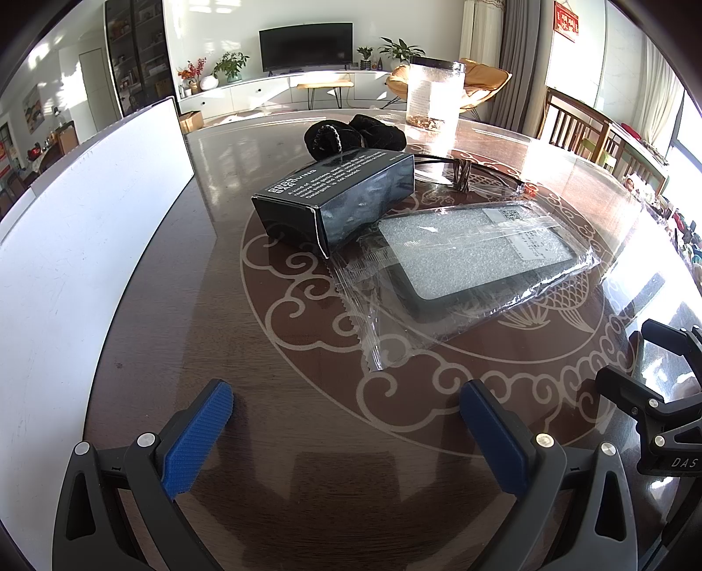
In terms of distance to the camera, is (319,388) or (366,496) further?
(319,388)

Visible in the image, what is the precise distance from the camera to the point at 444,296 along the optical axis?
0.13 meters

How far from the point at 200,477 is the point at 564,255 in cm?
26.3

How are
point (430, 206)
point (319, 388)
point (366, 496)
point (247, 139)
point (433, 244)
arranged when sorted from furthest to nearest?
point (247, 139) > point (430, 206) > point (433, 244) > point (319, 388) > point (366, 496)

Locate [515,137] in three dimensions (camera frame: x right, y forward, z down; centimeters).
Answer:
(32.5, 36.0, -30.8)

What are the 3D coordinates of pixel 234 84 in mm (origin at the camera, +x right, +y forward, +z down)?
(-983, 1660, -1931)

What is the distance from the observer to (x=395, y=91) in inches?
52.95

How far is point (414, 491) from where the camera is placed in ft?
0.28

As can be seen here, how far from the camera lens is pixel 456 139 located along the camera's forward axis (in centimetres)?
30.7

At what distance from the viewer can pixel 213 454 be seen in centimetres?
9.2

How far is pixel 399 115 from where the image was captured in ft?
1.20

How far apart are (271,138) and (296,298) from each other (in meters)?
0.27

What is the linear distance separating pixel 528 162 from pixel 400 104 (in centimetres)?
218.4

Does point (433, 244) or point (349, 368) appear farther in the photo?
point (433, 244)

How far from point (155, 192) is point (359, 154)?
17.7 centimetres

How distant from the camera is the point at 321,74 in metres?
1.68

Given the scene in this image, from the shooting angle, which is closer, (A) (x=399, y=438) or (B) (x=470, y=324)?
(A) (x=399, y=438)

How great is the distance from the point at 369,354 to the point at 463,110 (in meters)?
1.94

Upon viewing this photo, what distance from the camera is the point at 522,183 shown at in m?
0.20

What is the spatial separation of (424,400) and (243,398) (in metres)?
0.08

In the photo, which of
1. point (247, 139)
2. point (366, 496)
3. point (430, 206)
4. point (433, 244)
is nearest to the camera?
point (366, 496)

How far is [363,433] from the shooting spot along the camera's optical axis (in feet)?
0.33

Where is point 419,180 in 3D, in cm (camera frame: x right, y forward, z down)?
(6.7, 21.7, -10.8)
